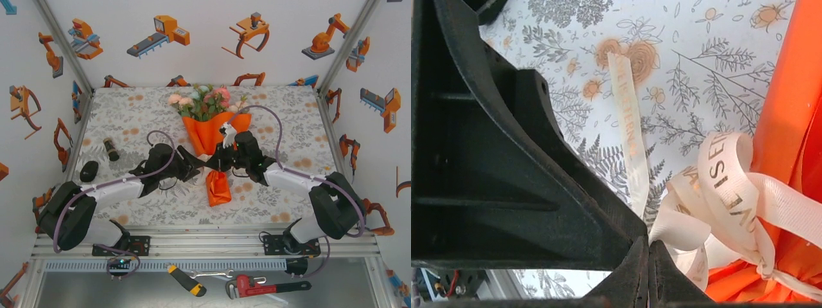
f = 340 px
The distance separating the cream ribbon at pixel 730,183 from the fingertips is 0.045 metres.
